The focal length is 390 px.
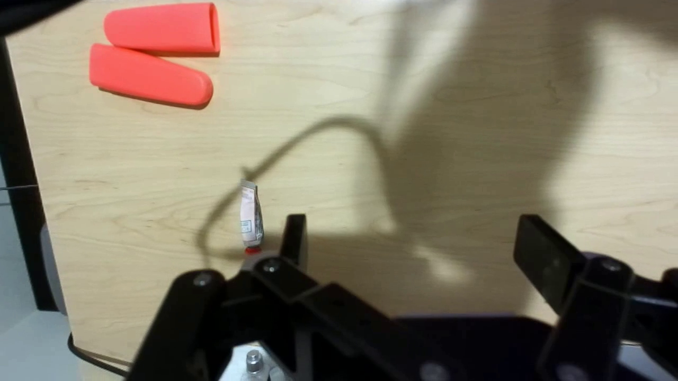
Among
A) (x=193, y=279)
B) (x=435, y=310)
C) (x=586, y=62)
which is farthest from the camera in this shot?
(x=435, y=310)

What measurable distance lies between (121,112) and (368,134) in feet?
0.852

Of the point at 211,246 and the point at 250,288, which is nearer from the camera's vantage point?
the point at 250,288

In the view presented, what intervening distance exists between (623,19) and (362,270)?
0.339 metres

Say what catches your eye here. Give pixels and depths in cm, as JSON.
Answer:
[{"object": "tube", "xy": [251, 217], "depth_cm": 40.1}, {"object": "table", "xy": [296, 105], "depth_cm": 38.7}]

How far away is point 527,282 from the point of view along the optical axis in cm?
41.6

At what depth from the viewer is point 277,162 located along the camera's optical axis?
0.404 m

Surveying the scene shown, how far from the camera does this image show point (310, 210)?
417 mm

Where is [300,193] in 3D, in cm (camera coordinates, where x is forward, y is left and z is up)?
(41.2, 4.4, -0.3)

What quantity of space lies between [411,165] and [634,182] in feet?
0.699

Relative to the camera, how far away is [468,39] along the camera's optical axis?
35.5cm

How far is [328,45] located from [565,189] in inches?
10.67

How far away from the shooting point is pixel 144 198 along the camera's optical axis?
43.0cm

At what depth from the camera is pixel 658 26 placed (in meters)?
0.339

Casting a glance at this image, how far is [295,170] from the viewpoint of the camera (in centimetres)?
40.5

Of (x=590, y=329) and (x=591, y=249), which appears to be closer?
(x=590, y=329)

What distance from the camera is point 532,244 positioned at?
0.486 ft

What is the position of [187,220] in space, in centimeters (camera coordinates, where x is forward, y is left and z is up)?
(43.2, 17.2, -3.2)
